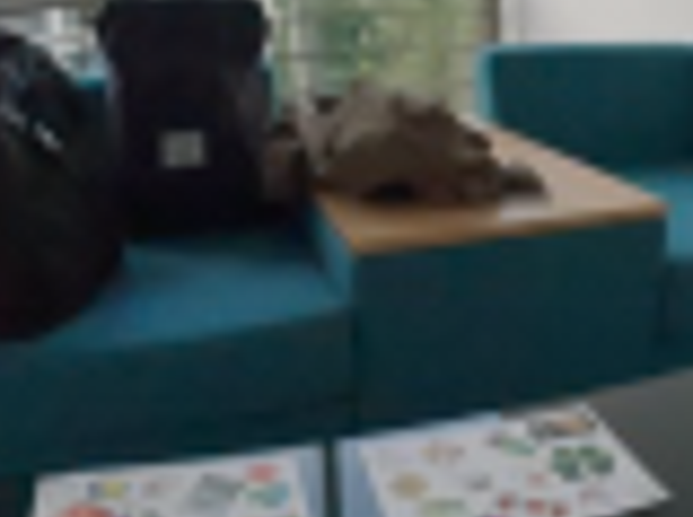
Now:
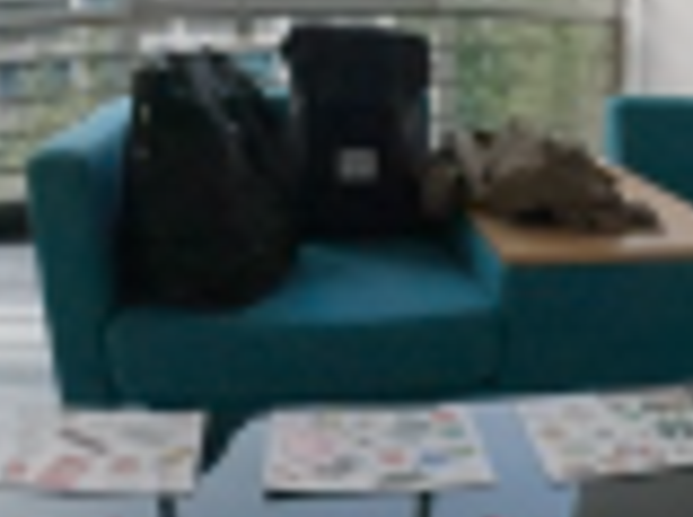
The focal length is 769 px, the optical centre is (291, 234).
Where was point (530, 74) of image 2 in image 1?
[410, 42]
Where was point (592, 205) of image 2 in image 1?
[458, 173]
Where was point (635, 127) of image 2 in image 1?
[509, 80]
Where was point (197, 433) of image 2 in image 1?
out of view
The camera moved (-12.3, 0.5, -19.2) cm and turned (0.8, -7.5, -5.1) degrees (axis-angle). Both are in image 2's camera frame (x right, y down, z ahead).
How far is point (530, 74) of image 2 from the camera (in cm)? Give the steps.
Match in image 1: (410, 42)
Lens distortion: too large to triangulate
Depth ≈ 297.0 cm
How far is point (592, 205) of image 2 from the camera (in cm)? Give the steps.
Match in image 1: (458, 173)
Lens distortion: too large to triangulate
Depth ≈ 115.3 cm
